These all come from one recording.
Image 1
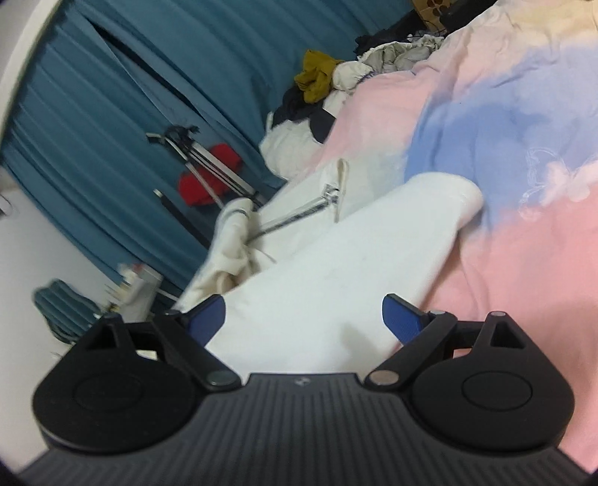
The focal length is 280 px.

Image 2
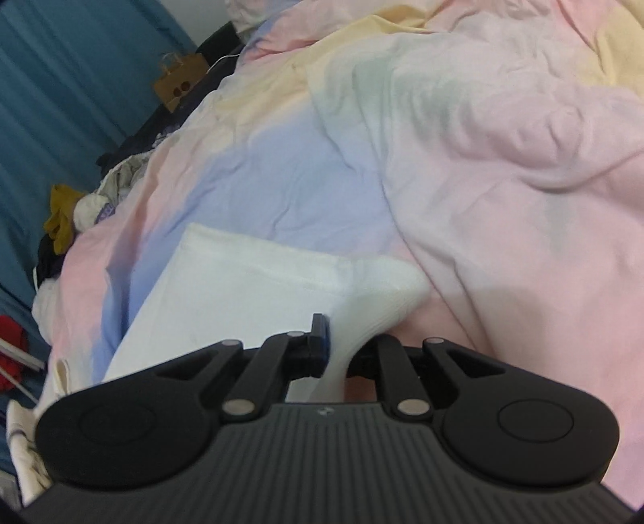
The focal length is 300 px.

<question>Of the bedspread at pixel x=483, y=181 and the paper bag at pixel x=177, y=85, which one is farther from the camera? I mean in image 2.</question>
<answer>the paper bag</answer>
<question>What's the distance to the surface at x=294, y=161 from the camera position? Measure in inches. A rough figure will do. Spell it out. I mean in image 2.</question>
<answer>eleven inches</answer>
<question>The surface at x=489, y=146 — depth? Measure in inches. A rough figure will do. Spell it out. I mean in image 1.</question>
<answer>nine inches</answer>
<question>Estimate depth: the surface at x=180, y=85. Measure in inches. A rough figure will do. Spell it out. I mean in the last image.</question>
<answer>forty-three inches</answer>
